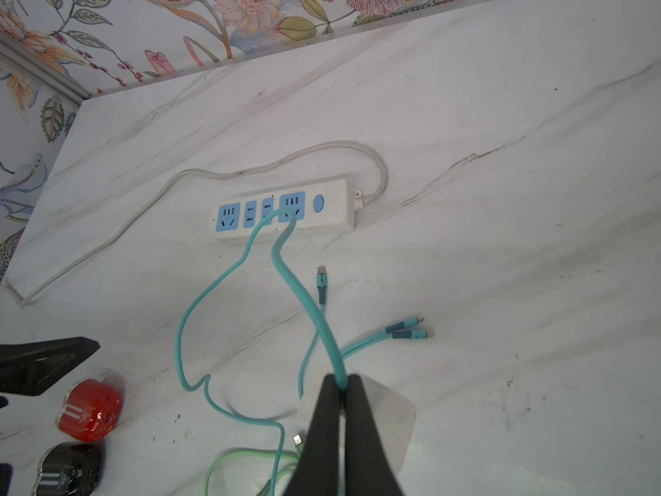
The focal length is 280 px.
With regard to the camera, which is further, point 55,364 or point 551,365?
point 551,365

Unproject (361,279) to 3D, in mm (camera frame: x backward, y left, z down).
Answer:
(-303, -34, 31)

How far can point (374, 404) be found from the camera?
136mm

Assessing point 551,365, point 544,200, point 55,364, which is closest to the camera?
point 55,364

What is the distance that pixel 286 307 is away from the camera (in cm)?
32.7

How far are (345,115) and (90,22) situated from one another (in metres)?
0.507

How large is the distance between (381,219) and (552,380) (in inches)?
7.96

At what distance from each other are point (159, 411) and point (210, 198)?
262 mm

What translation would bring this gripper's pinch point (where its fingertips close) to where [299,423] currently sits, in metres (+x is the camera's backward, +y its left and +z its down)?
(-0.190, 0.035, 0.116)

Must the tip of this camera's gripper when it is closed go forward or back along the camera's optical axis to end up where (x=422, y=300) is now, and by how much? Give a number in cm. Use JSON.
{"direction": "forward", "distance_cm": 17.8}

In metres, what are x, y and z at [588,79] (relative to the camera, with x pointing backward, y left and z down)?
(-0.273, -0.271, -0.165)

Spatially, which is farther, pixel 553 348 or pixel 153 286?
pixel 153 286

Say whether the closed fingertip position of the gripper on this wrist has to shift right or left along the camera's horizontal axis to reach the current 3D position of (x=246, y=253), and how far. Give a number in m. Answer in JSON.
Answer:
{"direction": "left", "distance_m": 0.111}

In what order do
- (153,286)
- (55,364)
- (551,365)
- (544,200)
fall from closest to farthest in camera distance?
(55,364)
(551,365)
(544,200)
(153,286)

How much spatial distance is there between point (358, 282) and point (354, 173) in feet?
0.419

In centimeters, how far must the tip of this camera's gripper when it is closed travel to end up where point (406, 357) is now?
19.0

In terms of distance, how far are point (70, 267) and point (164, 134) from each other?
0.824 feet

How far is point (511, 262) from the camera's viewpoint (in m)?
0.256

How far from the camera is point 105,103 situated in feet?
1.995

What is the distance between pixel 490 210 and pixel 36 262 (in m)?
0.744

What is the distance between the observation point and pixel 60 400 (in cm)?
41.1

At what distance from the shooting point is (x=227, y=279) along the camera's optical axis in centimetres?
36.6

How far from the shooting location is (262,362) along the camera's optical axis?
1.045ft

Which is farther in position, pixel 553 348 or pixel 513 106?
pixel 513 106

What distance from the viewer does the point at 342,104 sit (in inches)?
14.91

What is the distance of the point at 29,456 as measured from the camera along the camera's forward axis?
0.402 meters

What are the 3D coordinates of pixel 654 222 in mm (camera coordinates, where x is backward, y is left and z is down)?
(-225, -277, -20)
